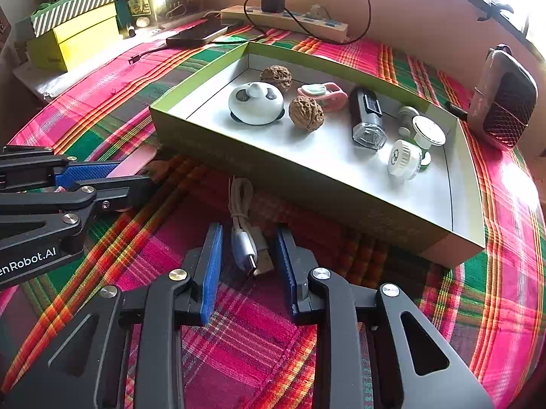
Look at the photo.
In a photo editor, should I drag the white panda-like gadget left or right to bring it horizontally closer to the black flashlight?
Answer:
right
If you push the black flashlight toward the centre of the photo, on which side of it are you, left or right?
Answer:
right
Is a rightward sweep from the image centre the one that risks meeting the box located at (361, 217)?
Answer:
yes
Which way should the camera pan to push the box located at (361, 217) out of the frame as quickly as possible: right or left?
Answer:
left
